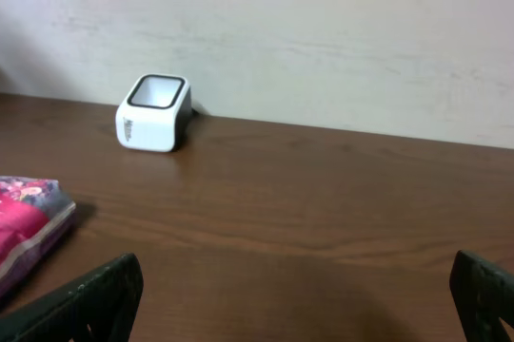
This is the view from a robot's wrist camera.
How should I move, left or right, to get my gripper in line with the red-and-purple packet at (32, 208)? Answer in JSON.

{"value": "left"}

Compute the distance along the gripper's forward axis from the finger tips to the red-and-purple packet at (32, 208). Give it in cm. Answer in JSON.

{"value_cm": 15.5}

